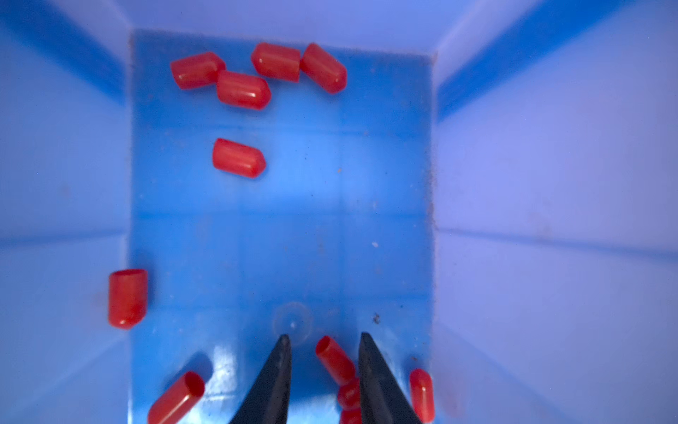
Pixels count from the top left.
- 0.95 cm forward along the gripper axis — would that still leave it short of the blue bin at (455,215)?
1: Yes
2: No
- 1
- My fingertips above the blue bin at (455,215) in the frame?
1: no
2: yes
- 1
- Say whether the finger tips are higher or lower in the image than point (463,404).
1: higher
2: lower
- 1
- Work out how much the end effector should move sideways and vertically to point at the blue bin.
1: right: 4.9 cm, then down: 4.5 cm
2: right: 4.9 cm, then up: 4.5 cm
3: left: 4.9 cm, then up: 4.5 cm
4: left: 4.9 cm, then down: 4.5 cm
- 2
